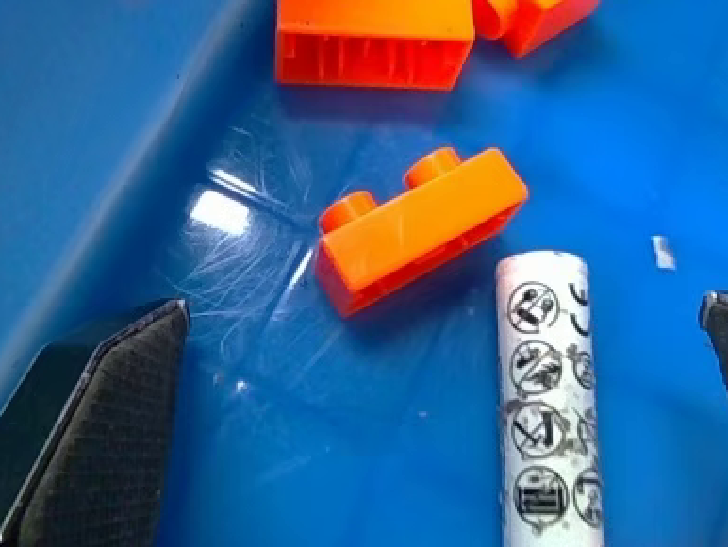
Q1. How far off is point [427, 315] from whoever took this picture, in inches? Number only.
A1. 4.5

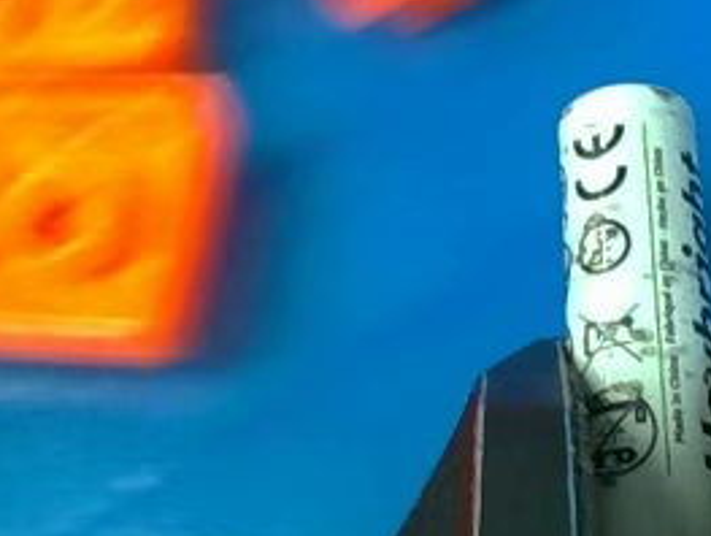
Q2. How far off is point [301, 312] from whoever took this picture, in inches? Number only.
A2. 4.9

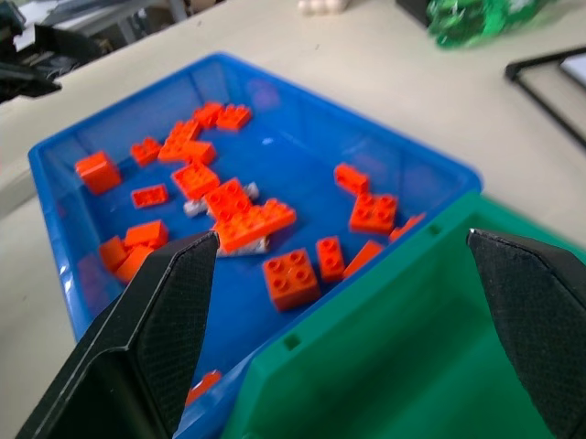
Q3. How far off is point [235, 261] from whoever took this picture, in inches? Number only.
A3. 10.6

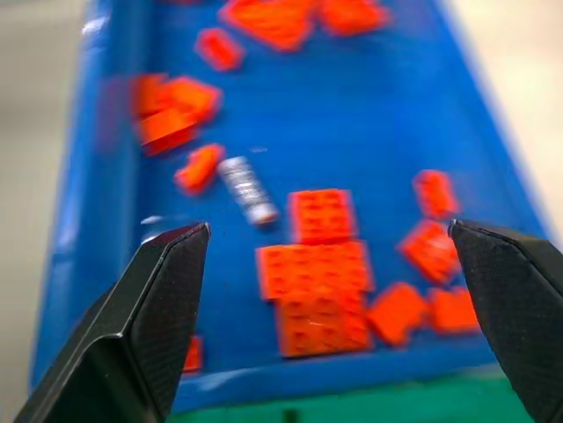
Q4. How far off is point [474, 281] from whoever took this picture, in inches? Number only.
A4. 3.6

